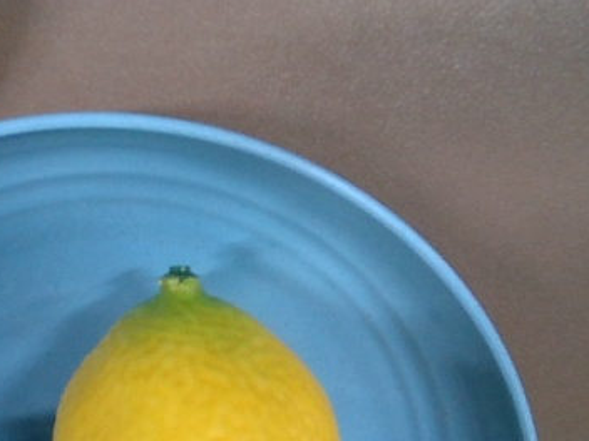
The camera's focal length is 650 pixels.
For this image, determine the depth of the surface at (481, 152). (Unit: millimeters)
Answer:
157 mm
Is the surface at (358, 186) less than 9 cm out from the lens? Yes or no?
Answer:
no
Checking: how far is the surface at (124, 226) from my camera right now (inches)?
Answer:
5.5 in
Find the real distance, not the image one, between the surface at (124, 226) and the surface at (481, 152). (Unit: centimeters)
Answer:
8.3 cm
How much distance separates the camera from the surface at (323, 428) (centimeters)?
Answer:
12.2 cm
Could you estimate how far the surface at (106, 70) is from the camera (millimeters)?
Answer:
142 mm
